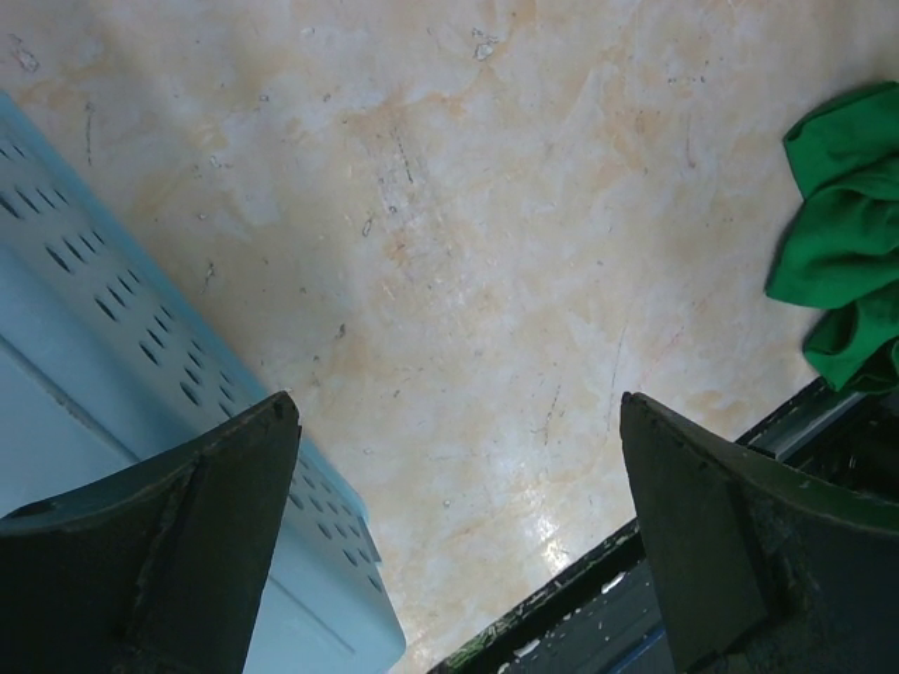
<question>Must the end effector translate rightward to align with the green cloth near (837, 259)?
A) No
B) Yes</question>
<answer>B</answer>
<question>How far must the jaws travel forward to reach the level of the green cloth near (837, 259)?
A) 167 mm
B) 114 mm
C) 245 mm</question>
<answer>A</answer>
